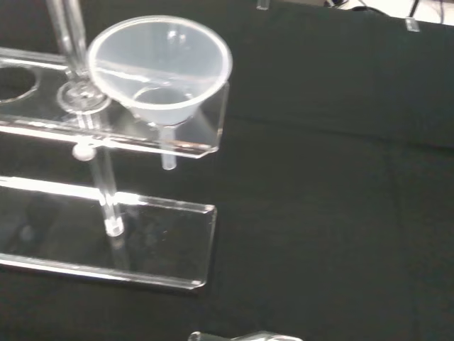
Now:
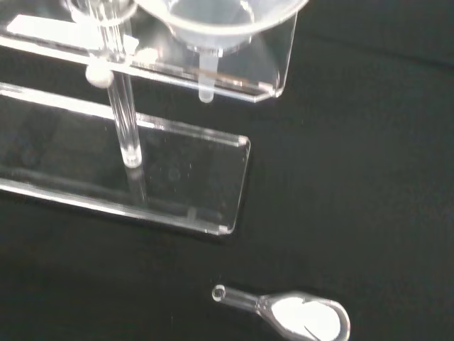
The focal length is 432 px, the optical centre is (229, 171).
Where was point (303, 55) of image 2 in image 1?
[257, 137]
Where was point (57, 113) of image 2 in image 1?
[51, 197]
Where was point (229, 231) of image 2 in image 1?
[201, 284]
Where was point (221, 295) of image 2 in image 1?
[196, 338]
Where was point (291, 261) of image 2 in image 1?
[257, 306]
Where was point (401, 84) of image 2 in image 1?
[341, 154]
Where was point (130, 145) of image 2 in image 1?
[112, 216]
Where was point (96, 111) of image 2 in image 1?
[84, 194]
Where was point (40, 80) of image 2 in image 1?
[36, 172]
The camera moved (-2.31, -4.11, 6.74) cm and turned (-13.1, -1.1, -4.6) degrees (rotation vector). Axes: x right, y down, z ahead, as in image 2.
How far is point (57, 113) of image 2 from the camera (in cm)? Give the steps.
In image 1: (51, 197)
Lens distortion: small
Corrected for the turn = (51, 197) rotated by (13.1, 1.1, 4.6) degrees = (60, 83)
Parallax in y = 83 - 113 = -30 px
Pixels from centre = 83 - 171 = -88 px
Depth = (focal length · move down - pixels from centre · move ahead) / parallax = (432 · (-4.11) - (-88) · 6.74) / (-30) = (-1775.52 - (-593.12)) / (-30) = -1182.4 / (-30) = 39.4 cm
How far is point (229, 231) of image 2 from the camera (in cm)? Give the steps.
In image 1: (201, 284)
Lens distortion: small
Corrected for the turn = (201, 284) rotated by (13.1, 1.1, 4.6) degrees = (205, 181)
Parallax in y = 181 - 231 = -50 px
Pixels from centre = 181 - 171 = 10 px
Depth = (focal length · move down - pixels from centre · move ahead) / parallax = (432 · (-4.11) - 10 · 6.74) / (-50) = (-1775.52 - 67.4) / (-50) = -1842.92 / (-50) = 36.9 cm
